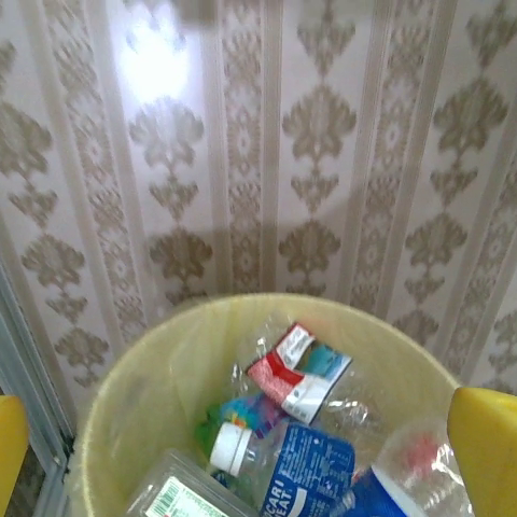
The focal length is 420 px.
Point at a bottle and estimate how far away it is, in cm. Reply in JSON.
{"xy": [292, 471], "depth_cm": 25.9}
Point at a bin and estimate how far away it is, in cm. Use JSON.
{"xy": [149, 404], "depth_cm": 37.4}
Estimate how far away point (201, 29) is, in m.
0.342
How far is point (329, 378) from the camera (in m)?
0.329
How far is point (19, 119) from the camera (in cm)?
37.7
